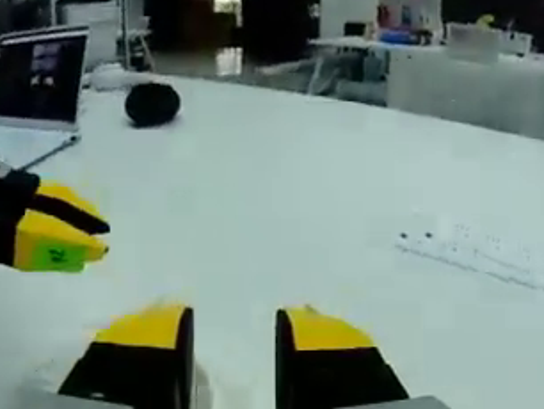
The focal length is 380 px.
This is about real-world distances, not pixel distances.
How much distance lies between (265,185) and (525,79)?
0.789 m

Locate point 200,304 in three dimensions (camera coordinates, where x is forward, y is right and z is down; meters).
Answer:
(0.347, -0.066, 0.098)

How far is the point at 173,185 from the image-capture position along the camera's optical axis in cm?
56.3

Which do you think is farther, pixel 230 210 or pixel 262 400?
pixel 230 210

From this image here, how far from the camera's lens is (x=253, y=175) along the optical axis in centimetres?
60.4

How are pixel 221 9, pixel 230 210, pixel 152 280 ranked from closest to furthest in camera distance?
pixel 152 280 < pixel 230 210 < pixel 221 9

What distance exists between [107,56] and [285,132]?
2105 millimetres

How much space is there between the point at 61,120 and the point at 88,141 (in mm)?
81

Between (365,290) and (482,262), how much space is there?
15.8 cm

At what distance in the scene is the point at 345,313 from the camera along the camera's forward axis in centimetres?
34.2

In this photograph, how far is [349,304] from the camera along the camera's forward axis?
352 millimetres

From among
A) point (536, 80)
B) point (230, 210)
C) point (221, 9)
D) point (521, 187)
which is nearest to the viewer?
point (230, 210)

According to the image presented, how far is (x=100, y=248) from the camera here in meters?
0.174

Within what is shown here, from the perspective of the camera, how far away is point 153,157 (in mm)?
659

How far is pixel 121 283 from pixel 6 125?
0.686m

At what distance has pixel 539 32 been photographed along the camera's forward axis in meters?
3.635

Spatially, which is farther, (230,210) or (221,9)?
(221,9)

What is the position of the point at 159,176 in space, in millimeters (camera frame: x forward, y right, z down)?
(591, -183, -42)

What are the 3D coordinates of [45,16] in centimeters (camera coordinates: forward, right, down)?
(199.9, -155.9, -123.9)

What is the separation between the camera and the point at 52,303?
1.053 feet

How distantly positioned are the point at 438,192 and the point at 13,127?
0.921 meters

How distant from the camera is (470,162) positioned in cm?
65.2
